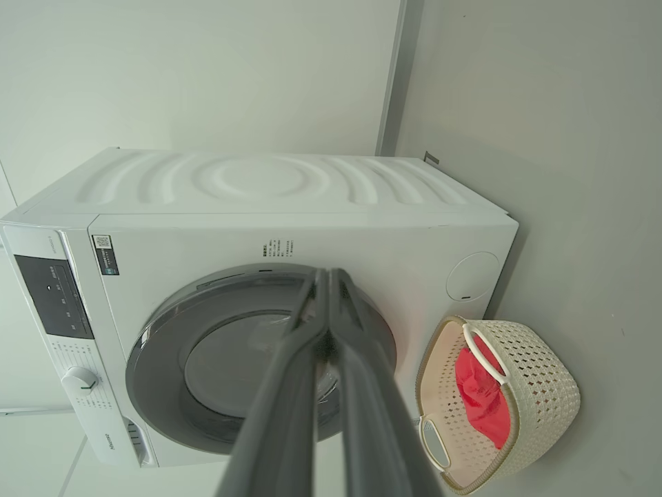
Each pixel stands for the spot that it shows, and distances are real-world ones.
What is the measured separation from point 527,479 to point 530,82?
1.925 feet

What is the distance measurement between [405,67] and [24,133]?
968mm

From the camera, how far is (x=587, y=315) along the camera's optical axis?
41.0 centimetres

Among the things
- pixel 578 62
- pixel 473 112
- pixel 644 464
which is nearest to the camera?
pixel 644 464

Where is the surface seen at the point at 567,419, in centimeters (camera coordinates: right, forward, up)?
(28.4, 39.2, -20.4)

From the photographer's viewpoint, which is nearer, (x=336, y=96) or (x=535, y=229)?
(x=535, y=229)

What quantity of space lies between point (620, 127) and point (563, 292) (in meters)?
0.203

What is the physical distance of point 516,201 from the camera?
0.550 meters

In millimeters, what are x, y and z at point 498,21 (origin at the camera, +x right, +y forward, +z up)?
(287, 612, 389)

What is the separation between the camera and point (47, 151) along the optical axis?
2.639 ft

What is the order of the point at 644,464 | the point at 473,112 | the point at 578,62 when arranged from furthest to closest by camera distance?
1. the point at 473,112
2. the point at 578,62
3. the point at 644,464

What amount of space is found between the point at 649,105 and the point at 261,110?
0.732 metres

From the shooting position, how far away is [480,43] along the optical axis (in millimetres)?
660

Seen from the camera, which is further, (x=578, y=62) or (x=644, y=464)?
(x=578, y=62)

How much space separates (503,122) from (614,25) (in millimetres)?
198

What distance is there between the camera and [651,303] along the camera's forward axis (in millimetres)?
342

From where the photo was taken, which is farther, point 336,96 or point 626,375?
point 336,96

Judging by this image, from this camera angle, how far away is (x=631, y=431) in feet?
1.108

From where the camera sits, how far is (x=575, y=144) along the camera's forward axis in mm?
453

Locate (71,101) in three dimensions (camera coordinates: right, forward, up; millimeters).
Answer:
(-604, 772, 342)

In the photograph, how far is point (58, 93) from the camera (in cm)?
76.0

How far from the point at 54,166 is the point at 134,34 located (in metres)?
0.377

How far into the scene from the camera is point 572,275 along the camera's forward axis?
17.29 inches
